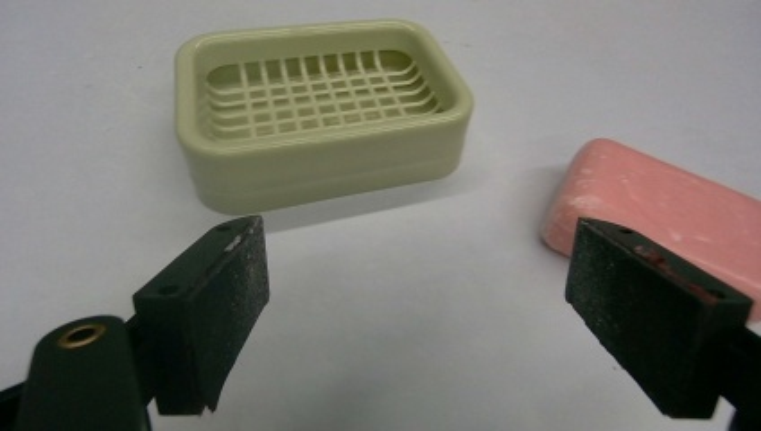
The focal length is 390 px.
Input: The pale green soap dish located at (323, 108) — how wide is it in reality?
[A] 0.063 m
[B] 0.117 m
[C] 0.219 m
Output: [B] 0.117 m
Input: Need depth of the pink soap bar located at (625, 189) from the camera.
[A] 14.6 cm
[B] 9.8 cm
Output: [A] 14.6 cm
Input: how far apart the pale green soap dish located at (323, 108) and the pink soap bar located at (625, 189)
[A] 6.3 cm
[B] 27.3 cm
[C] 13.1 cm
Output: [C] 13.1 cm
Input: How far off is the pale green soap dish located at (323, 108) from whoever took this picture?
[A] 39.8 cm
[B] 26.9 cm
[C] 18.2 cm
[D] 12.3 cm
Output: [C] 18.2 cm
